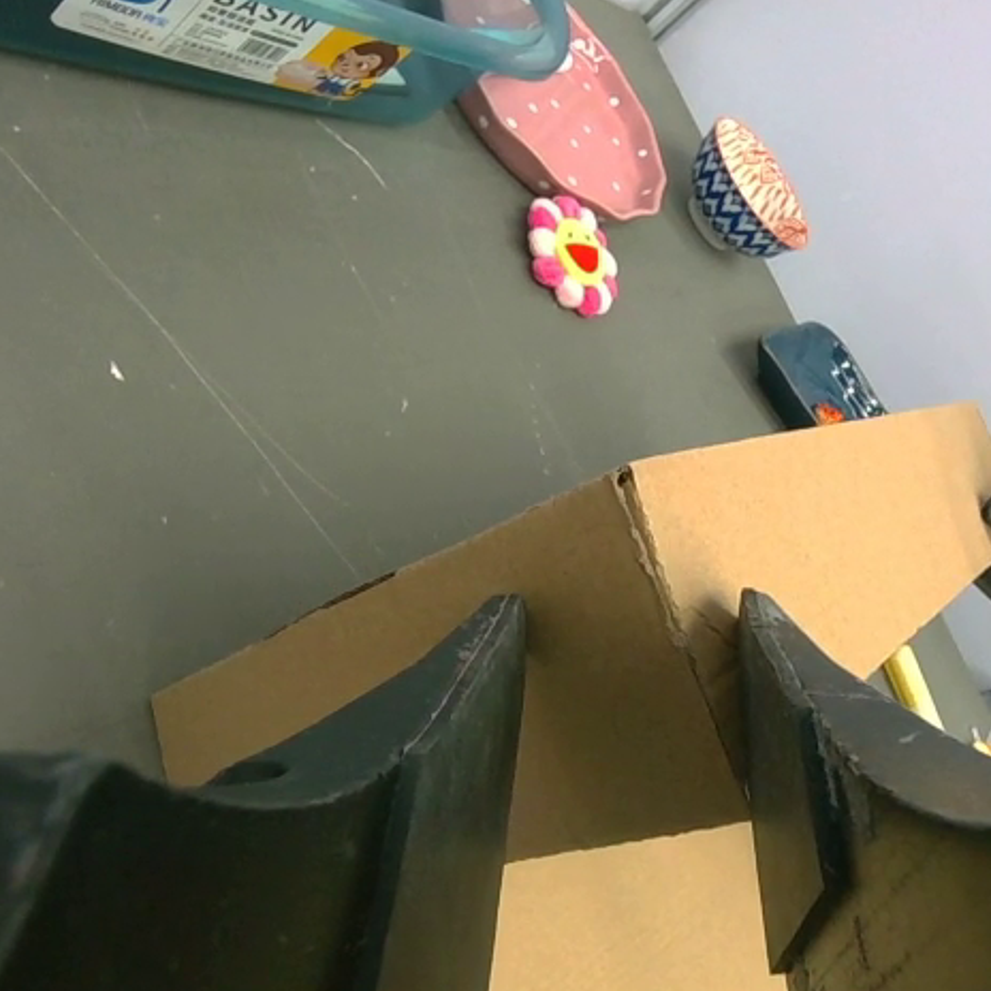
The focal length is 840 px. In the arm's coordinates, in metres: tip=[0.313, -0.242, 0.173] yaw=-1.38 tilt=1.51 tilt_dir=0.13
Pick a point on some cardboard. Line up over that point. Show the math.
Cardboard: at (633, 917)
Going straight down, the gripper lands at: (627, 615)
Offset right in the picture ~ 0.172 m
Offset up in the picture ~ -0.011 m
Picture right, in the arm's axes = (cos(yaw), sin(yaw)) = (cos(-1.38), sin(-1.38)) = (0.190, -0.982)
Picture up, in the arm's axes = (-sin(yaw), cos(yaw)) = (0.982, 0.190)
Move = offset right * picture right + offset up * picture up = 0.172 * (0.190, -0.982) + (-0.011) * (0.982, 0.190) = (0.022, -0.171) m
Goal = tip + move = (0.313, -0.242) + (0.022, -0.171) = (0.335, -0.413) m
Distance to move = sqrt(0.022**2 + (-0.171)**2) = 0.172 m
Lined up to begin with (within 0.02 m)? 0.172 >= 0.02, so no
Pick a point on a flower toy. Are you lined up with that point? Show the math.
Flower toy: at (575, 265)
Going straight down, the gripper lands at: (627, 615)
Offset right in the picture ~ 0.100 m, ignoring height (the point only appears left of the landing spot because of the viewpoint)
Offset up in the picture ~ 0.314 m
Picture right, in the arm's axes = (cos(yaw), sin(yaw)) = (cos(-1.38), sin(-1.38)) = (0.190, -0.982)
Picture up, in the arm's axes = (-sin(yaw), cos(yaw)) = (0.982, 0.190)
Move = offset right * picture right + offset up * picture up = 0.100 * (0.190, -0.982) + 0.314 * (0.982, 0.190) = (0.327, -0.039) m
Goal = tip + move = (0.313, -0.242) + (0.327, -0.039) = (0.640, -0.281) m
Distance to move = sqrt(0.327**2 + (-0.039)**2) = 0.329 m
Lined up (within 0.02 m)? 0.329 >= 0.02, so no
